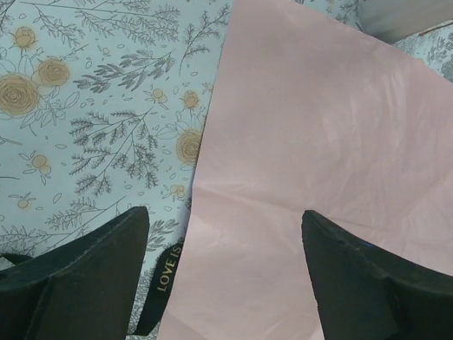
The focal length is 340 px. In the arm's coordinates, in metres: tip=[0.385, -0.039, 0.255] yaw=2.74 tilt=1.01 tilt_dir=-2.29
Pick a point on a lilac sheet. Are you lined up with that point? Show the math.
Lilac sheet: pixel (331, 123)
Going straight down, the gripper lands at: (129, 203)
Gap right in the picture ≈ 0.273 m
Gap up in the picture ≈ 0.109 m
Picture right, in the arm's axes = (cos(yaw), sin(yaw)) = (cos(2.74), sin(2.74)) = (-0.920, 0.391)
Picture up, in the arm's axes = (-sin(yaw), cos(yaw)) = (-0.391, -0.920)
Move = gap right · picture right + gap up · picture up = 0.273 · (-0.920, 0.391) + 0.109 · (-0.391, -0.920) = (-0.294, 0.006) m
Goal = tip + move = (0.385, -0.039) + (-0.294, 0.006) = (0.091, -0.033) m
Length of the move = √((-0.294)² + 0.006²) = 0.294 m
Lined up (within 0.02 m)? 0.294 ≥ 0.02, so no
